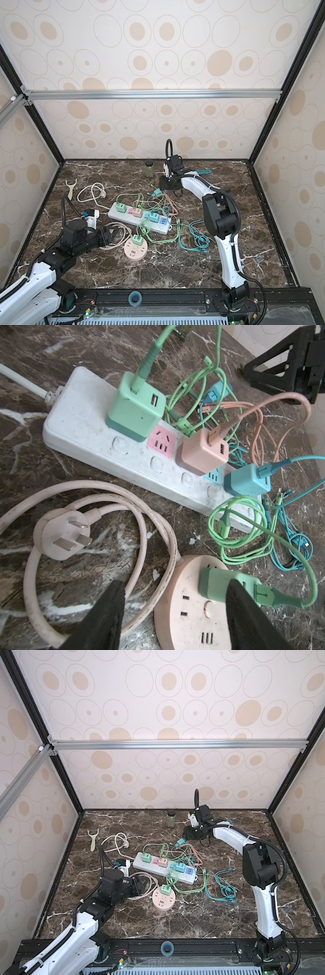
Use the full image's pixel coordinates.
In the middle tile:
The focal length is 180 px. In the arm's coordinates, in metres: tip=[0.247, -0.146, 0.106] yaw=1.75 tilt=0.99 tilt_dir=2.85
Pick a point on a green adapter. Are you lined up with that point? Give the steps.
Green adapter: pixel (135, 407)
Going straight down, the gripper lands at: (111, 579)
Gap right in the image ≈ -0.019 m, after correcting for the viewing angle (in raw pixels, the point is right of the landing spot)
Gap up in the image ≈ 0.123 m
Image right, in the arm's axes = (cos(yaw), sin(yaw)) = (cos(1.75), sin(1.75)) = (-0.178, 0.984)
Image up, in the arm's axes = (-sin(yaw), cos(yaw)) = (-0.984, -0.178)
Move = gap right × image right + gap up × image up = -0.019 × (-0.178, 0.984) + 0.123 × (-0.984, -0.178) = (-0.118, -0.041) m
New position = tip + move = (0.247, -0.146) + (-0.118, -0.041) = (0.129, -0.187) m
Distance to move = √((-0.118)² + (-0.041)²) = 0.125 m
Lined up (within 0.02 m)? 0.125 ≥ 0.02, so no
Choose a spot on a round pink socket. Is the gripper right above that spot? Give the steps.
Round pink socket: pixel (186, 618)
Going straight down, the gripper lands at: (111, 579)
Gap right in the image ≈ 0.065 m
Gap up in the image ≈ -0.032 m
Image right, in the arm's axes = (cos(yaw), sin(yaw)) = (cos(1.75), sin(1.75)) = (-0.178, 0.984)
Image up, in the arm's axes = (-sin(yaw), cos(yaw)) = (-0.984, -0.178)
Move = gap right × image right + gap up × image up = 0.065 × (-0.178, 0.984) + (-0.032) × (-0.984, -0.178) = (0.020, 0.070) m
New position = tip + move = (0.247, -0.146) + (0.020, 0.070) = (0.267, -0.076) m
Distance to move = √(0.020² + 0.070²) = 0.073 m
Lined up (within 0.02 m)? 0.073 ≥ 0.02, so no
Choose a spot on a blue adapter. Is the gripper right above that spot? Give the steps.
Blue adapter: pixel (247, 481)
Going straight down, the gripper lands at: (111, 579)
Gap right in the image ≈ 0.133 m
Gap up in the image ≈ 0.100 m
Image right, in the arm's axes = (cos(yaw), sin(yaw)) = (cos(1.75), sin(1.75)) = (-0.178, 0.984)
Image up, in the arm's axes = (-sin(yaw), cos(yaw)) = (-0.984, -0.178)
Move = gap right × image right + gap up × image up = 0.133 × (-0.178, 0.984) + 0.100 × (-0.984, -0.178) = (-0.122, 0.113) m
New position = tip + move = (0.247, -0.146) + (-0.122, 0.113) = (0.125, -0.033) m
Distance to move = √((-0.122)² + 0.113²) = 0.166 m
Lined up (within 0.02 m)? 0.166 ≥ 0.02, so no
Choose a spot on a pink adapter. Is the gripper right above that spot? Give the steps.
Pink adapter: pixel (204, 451)
Going straight down, the gripper lands at: (111, 579)
Gap right in the image ≈ 0.055 m
Gap up in the image ≈ 0.110 m
Image right, in the arm's axes = (cos(yaw), sin(yaw)) = (cos(1.75), sin(1.75)) = (-0.178, 0.984)
Image up, in the arm's axes = (-sin(yaw), cos(yaw)) = (-0.984, -0.178)
Move = gap right × image right + gap up × image up = 0.055 × (-0.178, 0.984) + 0.110 × (-0.984, -0.178) = (-0.118, 0.035) m
New position = tip + move = (0.247, -0.146) + (-0.118, 0.035) = (0.129, -0.111) m
Distance to move = √((-0.118)² + 0.035²) = 0.123 m
Lined up (within 0.02 m)? 0.123 ≥ 0.02, so no
